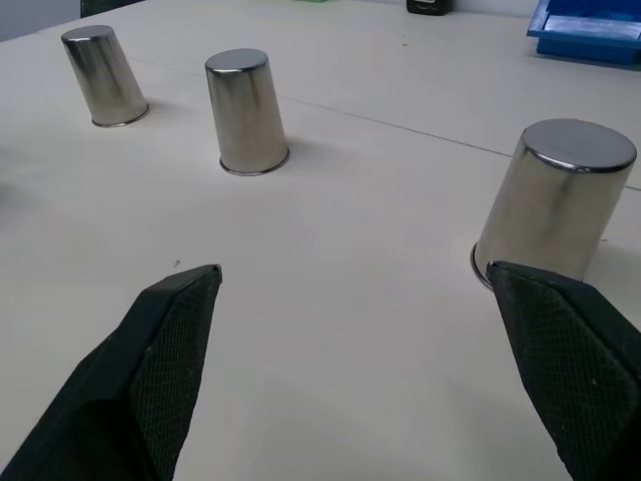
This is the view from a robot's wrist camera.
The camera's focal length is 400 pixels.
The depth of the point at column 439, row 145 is 31.0 cm.
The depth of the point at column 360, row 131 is 33.4 cm.
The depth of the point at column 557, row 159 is 16.4 cm.
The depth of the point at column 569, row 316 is 7.0 cm.
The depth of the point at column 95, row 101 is 36.2 cm.
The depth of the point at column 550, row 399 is 7.5 cm.
